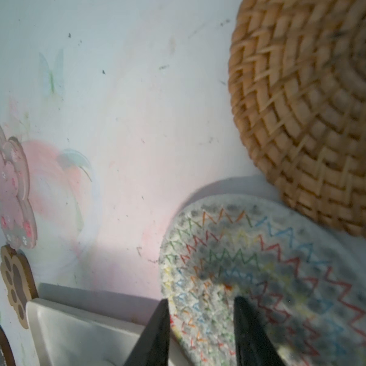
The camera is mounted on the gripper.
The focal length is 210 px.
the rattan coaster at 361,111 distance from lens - 5.9 cm
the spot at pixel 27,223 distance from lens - 25.4 cm
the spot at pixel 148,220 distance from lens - 13.0 cm
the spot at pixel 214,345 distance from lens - 10.8 cm
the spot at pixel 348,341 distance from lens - 6.6 cm
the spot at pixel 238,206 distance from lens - 8.7 cm
